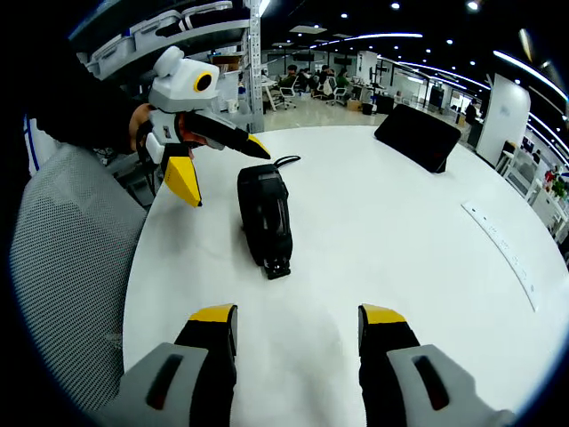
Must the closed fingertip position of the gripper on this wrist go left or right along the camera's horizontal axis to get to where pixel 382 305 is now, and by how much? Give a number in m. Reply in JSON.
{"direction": "right", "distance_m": 0.087}

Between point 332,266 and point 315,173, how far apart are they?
0.616ft

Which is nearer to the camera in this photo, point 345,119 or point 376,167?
point 376,167

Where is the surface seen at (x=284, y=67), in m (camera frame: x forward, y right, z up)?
(4.229, -0.195, 4.446)

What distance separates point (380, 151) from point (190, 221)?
43.7 centimetres

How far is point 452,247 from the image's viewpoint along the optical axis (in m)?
0.199

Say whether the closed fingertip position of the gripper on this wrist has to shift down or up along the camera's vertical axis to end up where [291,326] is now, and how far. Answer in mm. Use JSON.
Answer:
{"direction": "down", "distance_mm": 36}

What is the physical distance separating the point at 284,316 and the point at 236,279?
0.211ft

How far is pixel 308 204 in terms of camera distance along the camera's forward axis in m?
0.270

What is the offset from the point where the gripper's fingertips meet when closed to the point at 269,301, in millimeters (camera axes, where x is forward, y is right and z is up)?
(44, -25, -18)

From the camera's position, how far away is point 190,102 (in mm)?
171

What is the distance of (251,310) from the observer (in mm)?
162

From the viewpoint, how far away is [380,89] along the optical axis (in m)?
3.818

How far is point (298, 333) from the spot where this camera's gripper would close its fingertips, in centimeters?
4.5

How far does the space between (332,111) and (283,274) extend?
14.644 ft

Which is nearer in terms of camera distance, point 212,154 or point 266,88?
point 212,154

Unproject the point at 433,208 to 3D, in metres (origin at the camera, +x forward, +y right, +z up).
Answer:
(0.260, 0.246, 0.017)

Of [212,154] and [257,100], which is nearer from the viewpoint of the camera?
[212,154]

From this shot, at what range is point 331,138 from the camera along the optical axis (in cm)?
46.7

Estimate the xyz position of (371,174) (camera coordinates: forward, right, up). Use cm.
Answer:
(33.0, 15.2, 8.3)

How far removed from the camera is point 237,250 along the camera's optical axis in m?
0.214

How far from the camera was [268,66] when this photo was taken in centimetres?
420.8

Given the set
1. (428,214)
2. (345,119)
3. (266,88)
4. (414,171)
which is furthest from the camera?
(266,88)

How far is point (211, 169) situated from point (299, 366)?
1.226 feet

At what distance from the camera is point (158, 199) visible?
29.8 centimetres

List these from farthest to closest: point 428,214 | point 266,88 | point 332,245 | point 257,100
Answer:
1. point 266,88
2. point 257,100
3. point 428,214
4. point 332,245

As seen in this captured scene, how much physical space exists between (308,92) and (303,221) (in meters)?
5.497
